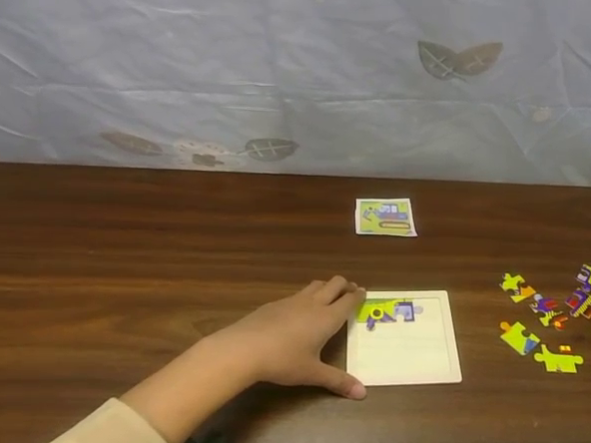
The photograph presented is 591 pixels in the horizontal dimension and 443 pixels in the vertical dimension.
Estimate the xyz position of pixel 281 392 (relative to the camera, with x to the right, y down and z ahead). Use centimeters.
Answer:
(-0.9, 16.7, 46.4)

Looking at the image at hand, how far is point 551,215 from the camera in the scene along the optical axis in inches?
23.57

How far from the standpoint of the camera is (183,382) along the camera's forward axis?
14.54 inches

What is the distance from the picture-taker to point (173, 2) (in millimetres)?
457

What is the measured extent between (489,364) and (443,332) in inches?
2.17

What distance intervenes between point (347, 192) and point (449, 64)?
243 millimetres

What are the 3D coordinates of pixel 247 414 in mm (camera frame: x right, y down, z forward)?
(-36, 181, 453)

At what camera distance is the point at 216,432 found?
0.42 m

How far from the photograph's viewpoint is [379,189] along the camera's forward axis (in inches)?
25.82

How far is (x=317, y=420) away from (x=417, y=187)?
0.35m

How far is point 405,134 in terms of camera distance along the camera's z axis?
58.2 cm

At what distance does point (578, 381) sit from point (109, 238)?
546 mm

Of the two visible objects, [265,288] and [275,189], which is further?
[275,189]

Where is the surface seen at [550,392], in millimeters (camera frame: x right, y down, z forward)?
(241, 183, 440)

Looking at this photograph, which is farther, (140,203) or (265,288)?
(140,203)

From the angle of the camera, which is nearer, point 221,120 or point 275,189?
point 221,120

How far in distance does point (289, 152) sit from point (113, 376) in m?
0.32

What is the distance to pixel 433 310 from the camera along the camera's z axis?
20.16 inches

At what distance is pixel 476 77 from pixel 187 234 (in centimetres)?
39.8

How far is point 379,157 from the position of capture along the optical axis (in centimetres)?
63.5

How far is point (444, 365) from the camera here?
46.7 centimetres
